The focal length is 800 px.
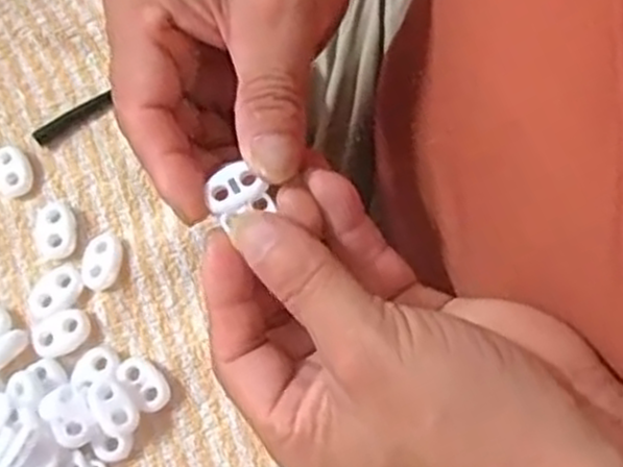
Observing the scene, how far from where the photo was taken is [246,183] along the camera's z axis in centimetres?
26.8

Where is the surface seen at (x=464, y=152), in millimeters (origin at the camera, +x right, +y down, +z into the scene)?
(53, -28, 281)

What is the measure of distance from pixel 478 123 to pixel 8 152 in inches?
7.40

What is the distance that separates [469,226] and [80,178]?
159mm

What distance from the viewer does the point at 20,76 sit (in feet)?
1.137

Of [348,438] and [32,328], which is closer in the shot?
[348,438]

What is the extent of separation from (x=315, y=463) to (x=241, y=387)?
0.034m

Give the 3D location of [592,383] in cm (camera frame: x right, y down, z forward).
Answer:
(8.3, 4.4, 23.8)

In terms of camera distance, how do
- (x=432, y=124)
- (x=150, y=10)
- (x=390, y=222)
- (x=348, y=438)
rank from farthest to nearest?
(x=390, y=222) → (x=432, y=124) → (x=150, y=10) → (x=348, y=438)

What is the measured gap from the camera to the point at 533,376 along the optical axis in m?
0.228

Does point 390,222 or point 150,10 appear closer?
point 150,10

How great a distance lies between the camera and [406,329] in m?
0.228

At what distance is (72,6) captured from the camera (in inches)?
13.93

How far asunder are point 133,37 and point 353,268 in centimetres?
10.6

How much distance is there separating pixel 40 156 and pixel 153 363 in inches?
3.98

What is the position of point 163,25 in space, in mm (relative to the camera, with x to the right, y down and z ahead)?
(-49, -69, 266)

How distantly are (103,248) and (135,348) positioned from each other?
0.133ft

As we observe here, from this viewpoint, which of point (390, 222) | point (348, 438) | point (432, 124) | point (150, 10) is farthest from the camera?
point (390, 222)

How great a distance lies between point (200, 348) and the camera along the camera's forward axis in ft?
0.998

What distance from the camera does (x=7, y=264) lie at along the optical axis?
31.8cm

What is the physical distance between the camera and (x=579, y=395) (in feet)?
0.760

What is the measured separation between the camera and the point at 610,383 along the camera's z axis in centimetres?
24.3
